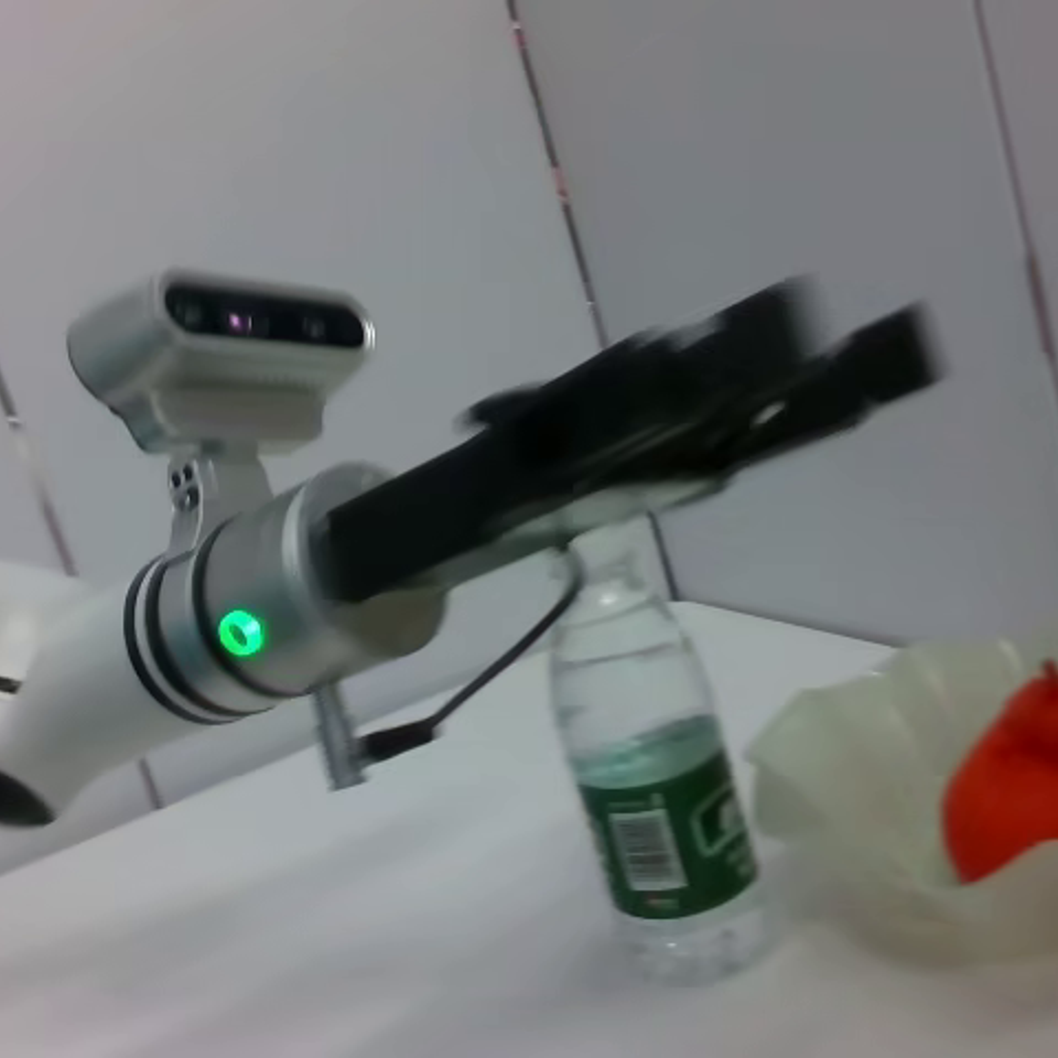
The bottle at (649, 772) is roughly 5.8 cm across.
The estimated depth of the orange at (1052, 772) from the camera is 47.7 cm.
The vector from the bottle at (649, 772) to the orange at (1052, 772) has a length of 14.1 cm.
